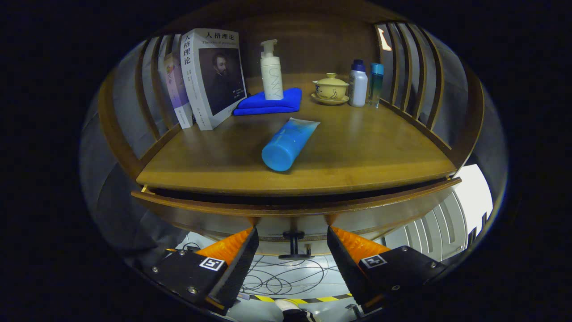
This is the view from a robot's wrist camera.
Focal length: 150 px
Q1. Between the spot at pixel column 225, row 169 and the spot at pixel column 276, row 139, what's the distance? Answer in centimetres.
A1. 7.0 cm.

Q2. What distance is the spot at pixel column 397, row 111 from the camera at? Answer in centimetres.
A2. 25.3 cm.

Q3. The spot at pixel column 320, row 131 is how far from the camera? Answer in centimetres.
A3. 19.7 cm.

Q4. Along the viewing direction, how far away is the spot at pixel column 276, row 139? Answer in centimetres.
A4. 12.7 cm.

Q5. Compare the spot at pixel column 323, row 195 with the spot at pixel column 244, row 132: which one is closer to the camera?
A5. The spot at pixel column 323, row 195.

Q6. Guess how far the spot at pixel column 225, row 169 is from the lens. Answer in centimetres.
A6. 14.8 cm.

